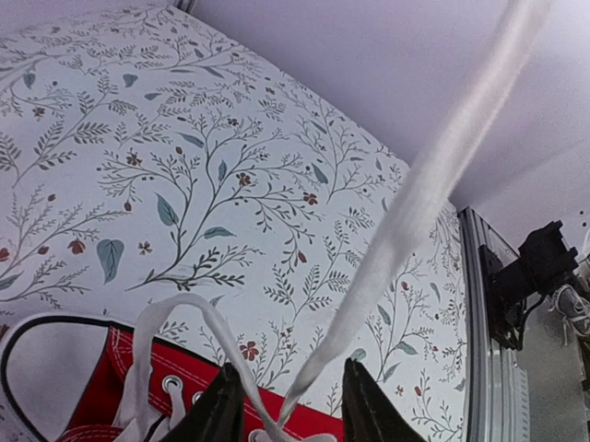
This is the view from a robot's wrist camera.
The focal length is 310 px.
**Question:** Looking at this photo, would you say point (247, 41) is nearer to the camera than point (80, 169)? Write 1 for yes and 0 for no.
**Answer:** 0

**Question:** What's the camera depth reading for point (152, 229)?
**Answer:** Around 21.7 centimetres.

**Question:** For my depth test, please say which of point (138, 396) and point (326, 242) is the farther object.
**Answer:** Point (326, 242).

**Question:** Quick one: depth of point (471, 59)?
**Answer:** Around 42.7 centimetres.

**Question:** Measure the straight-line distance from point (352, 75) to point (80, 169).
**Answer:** Around 46.7 centimetres.

